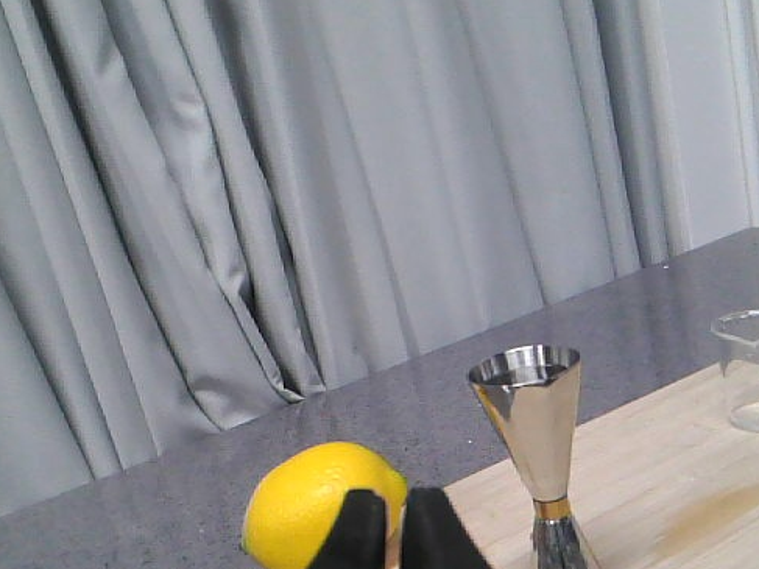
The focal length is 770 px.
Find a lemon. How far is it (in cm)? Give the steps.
Location: (295, 502)
Endpoints: (242, 541), (395, 470)
Apparent size = √((395 − 242)² + (541 − 470)²) = 169 px
Real size ≈ 8.6 cm
Distance from the camera = focal length × real size ÷ apparent size = 770 × 8.6 ÷ 169 = 39.2 cm
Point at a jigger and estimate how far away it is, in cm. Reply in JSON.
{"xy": [527, 387], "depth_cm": 29.0}
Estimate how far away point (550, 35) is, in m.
0.871
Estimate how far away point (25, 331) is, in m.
0.672
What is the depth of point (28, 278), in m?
0.666
